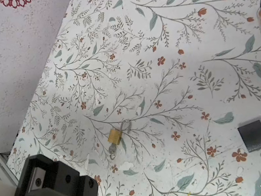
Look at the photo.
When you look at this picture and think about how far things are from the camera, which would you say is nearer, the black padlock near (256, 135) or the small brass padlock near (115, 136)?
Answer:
The black padlock
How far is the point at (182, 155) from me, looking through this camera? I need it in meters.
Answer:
0.359 m
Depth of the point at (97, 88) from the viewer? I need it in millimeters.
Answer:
507 mm
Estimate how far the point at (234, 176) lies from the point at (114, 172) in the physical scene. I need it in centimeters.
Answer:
20.3 cm
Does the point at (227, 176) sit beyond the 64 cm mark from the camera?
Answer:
No
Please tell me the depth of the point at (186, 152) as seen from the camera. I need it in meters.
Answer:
0.358 m
